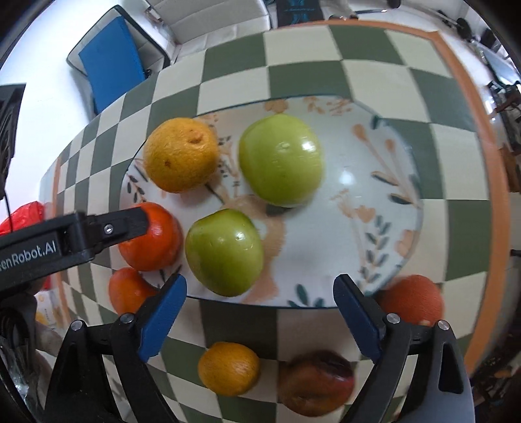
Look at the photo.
1. camera frame: the location of the small yellow citrus seen at <228, 367> relative to the round red-orange fruit seen at <150, 252>, as left/right, up/down, forward/back distances? Report lengths in cm. Use signs: + is left and down and forward. Answer in JSON.
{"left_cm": -6.0, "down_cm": 9.2, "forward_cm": -1.3}
2. The green apple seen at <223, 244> narrower than 7 centimeters? Answer in JSON.
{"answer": true}
3. In the image, to move the green apple to the small yellow citrus, is the direction down or up? Answer in JSON.
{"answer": "down"}
